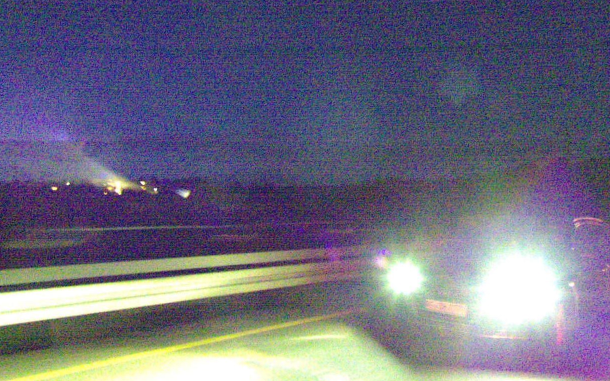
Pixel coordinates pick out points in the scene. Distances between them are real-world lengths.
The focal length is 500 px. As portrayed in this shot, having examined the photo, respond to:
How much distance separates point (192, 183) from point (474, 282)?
553 inches

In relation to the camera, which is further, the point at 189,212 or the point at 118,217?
the point at 118,217

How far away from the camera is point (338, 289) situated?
1122 centimetres

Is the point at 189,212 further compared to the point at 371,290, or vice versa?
the point at 189,212

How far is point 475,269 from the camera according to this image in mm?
5892

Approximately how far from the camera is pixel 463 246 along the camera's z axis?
723cm

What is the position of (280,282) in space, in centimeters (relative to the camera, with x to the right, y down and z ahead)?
(-38, 131, 727)

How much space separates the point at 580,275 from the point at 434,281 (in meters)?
1.54

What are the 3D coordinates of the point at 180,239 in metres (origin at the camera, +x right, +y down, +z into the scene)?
(-4.55, 1.72, 17.66)

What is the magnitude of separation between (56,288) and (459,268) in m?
5.34

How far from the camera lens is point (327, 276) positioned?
26.5 ft

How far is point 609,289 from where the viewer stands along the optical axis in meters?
6.74

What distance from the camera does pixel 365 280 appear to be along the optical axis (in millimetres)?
10344

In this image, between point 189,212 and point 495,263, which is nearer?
point 495,263

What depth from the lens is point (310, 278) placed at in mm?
7757

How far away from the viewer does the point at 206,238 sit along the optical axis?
60.0 ft

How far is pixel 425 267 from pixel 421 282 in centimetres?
26

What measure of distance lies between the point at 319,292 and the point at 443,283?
4.70m

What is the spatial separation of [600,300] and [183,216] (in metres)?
13.9

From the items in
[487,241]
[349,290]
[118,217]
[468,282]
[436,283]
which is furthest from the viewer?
[118,217]

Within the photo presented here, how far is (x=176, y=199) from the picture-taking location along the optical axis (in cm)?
1734

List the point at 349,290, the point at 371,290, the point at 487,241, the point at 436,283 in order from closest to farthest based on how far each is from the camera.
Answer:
the point at 436,283 < the point at 487,241 < the point at 371,290 < the point at 349,290

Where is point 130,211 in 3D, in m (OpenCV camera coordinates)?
(-12.84, 1.43, 35.21)
